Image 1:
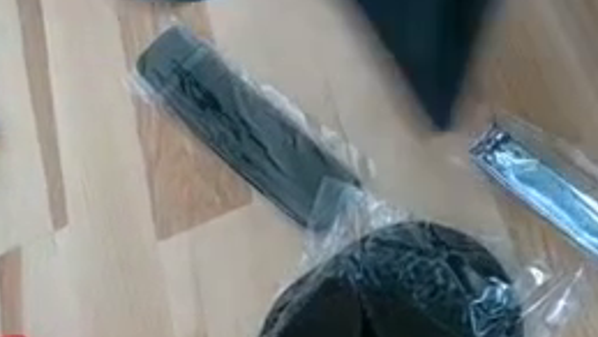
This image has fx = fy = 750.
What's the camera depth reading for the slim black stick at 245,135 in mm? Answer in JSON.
{"value_mm": 307}
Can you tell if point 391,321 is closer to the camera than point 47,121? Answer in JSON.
{"value": true}
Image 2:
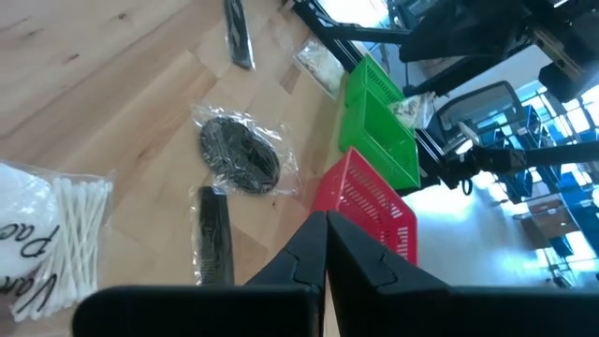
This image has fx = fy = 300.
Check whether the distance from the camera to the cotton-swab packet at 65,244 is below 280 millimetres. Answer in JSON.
{"value": true}
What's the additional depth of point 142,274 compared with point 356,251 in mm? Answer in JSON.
{"value_mm": 137}
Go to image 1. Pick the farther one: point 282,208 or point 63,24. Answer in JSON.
{"value": "point 63,24"}
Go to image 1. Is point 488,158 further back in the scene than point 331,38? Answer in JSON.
{"value": false}
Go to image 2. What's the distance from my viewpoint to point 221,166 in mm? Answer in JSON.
{"value_mm": 295}
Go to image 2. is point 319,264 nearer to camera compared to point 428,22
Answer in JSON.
{"value": true}
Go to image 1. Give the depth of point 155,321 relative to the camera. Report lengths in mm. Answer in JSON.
{"value_mm": 300}
